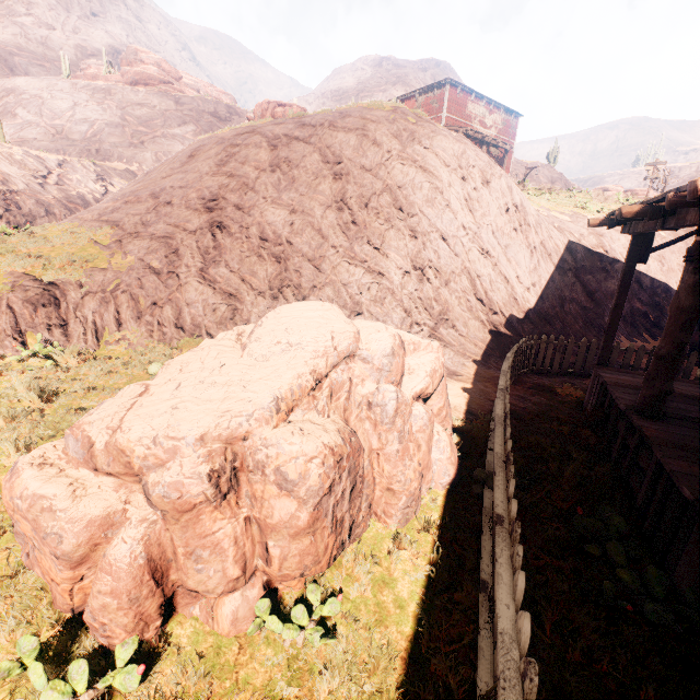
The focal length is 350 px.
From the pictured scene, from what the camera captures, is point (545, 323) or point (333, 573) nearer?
point (333, 573)

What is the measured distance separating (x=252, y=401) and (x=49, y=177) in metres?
34.5

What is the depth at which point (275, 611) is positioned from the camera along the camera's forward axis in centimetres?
286

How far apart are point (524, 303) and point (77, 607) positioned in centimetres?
1205

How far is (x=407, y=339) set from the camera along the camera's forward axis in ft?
17.4

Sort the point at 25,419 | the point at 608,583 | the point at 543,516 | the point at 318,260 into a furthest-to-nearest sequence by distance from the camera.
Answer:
the point at 318,260 → the point at 25,419 → the point at 543,516 → the point at 608,583

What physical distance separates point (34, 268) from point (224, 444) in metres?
9.97

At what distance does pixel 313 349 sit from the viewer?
3.71m

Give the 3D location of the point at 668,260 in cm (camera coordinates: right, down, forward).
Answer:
(1284, -359, 1409)

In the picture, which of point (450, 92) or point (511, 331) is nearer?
point (511, 331)

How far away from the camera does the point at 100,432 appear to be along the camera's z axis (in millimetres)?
2713

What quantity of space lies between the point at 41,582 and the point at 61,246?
11.3 metres

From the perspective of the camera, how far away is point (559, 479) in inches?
177

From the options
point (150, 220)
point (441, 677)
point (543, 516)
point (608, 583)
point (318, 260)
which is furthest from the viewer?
point (150, 220)

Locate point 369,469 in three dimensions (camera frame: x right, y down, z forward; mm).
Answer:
(197, 1232, 3602)

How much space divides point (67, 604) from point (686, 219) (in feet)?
22.9

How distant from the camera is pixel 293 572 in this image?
2.65m

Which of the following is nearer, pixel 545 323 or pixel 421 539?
pixel 421 539

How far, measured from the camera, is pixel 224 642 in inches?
104

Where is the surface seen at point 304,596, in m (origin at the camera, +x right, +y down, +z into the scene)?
(-0.39, 2.09, 2.97)

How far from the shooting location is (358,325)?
4559 millimetres

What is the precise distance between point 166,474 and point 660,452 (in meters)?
4.92

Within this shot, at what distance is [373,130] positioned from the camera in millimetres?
12758
